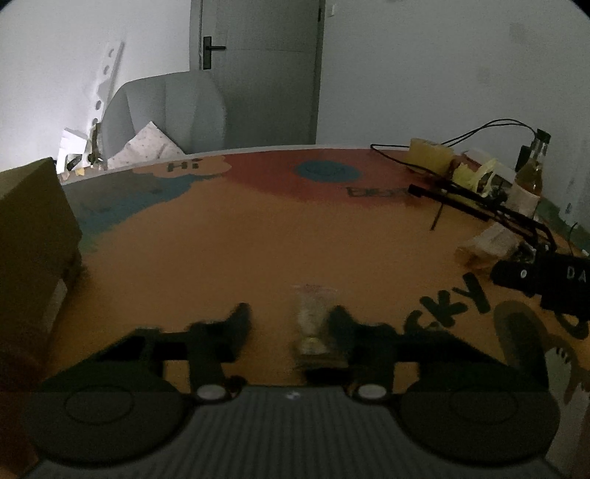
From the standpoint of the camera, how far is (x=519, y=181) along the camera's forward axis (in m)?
0.293

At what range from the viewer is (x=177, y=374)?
134mm

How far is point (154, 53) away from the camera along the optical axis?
4.110 feet

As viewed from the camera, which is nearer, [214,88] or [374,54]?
[214,88]

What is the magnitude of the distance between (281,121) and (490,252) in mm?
1847

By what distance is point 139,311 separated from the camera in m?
0.166

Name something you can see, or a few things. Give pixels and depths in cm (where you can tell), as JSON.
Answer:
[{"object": "orange table mat", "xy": [239, 250], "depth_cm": 22.8}, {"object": "grey chair", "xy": [166, 114], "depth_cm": 85.5}, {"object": "cardboard box", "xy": [33, 235]}, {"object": "small clear snack packet", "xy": [314, 324]}]

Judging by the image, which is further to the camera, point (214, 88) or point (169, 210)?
point (214, 88)

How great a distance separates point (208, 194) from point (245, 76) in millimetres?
1632

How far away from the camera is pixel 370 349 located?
0.085 meters

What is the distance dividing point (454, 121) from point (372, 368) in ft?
3.139

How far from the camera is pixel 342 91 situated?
141.6 cm

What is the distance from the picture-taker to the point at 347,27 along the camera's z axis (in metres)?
1.183

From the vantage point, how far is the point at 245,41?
1390mm

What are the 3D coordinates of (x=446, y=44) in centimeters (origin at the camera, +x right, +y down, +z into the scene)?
(52.9, -69.3, 64.1)

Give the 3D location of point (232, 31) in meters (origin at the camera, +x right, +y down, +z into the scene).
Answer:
(-0.381, -1.369, 1.322)

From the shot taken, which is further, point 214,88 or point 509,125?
point 214,88

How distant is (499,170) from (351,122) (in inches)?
41.12
